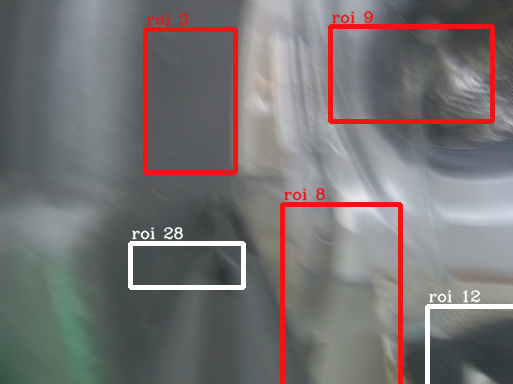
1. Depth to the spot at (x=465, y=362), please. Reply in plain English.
Depth: 0.438 m.
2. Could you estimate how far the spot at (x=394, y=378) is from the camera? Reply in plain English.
About 0.414 m.
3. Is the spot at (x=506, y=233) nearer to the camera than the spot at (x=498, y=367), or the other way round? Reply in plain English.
The spot at (x=498, y=367).
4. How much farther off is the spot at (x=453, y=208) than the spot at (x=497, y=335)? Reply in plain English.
It's 0.073 m deeper.
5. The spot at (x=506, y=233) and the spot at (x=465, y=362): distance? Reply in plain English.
About 0.220 m apart.
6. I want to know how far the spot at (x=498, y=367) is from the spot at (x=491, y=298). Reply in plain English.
Estimated: 0.136 m.
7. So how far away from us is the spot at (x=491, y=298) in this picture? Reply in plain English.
That's 0.523 m.
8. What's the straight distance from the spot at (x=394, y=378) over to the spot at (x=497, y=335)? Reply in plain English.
~0.177 m
